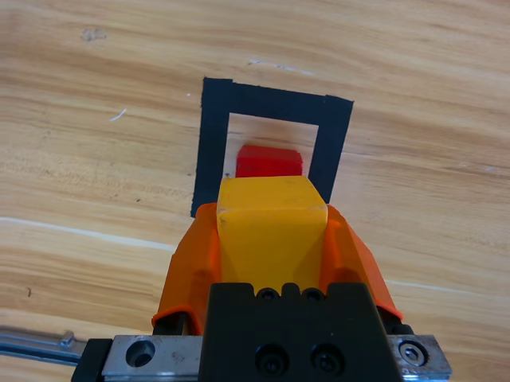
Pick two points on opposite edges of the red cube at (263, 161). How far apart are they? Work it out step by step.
True span ≈ 4.3 cm
Edges: (237, 161), (302, 161)
Apparent span = 302 - 237 = 65 px
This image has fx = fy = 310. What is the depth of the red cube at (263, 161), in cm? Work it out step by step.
Distance from the camera = focal length * true span / apparent span = 310 * 4.3 / 65 = 20.5 cm
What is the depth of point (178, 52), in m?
0.21
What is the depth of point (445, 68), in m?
0.20
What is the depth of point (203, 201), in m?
0.24
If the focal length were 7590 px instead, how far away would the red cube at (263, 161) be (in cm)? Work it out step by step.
Distance from the camera = focal length * true span / apparent span = 7590 * 4.3 / 65 = 502.1 cm
